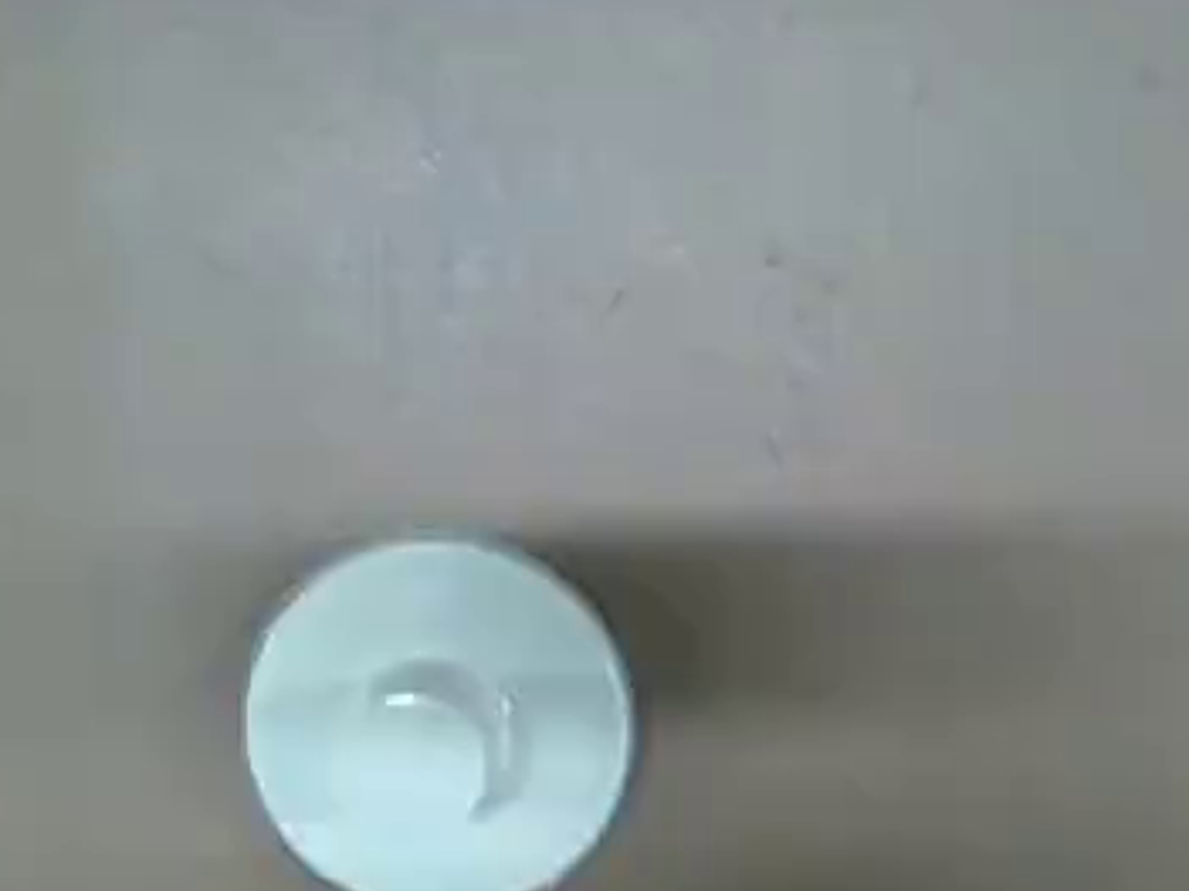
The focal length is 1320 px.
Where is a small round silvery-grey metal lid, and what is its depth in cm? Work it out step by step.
Pixel: (438, 692)
Opposite edges: (245, 726), (635, 726)
Span in the image = 635 - 245 = 390 px
Actual span ≈ 6.0 cm
Depth = focal length × actual span / span in the image = 1320 × 6.0 / 390 = 20.3 cm
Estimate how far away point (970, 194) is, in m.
0.20
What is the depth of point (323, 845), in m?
0.20
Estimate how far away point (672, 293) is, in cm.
19.9
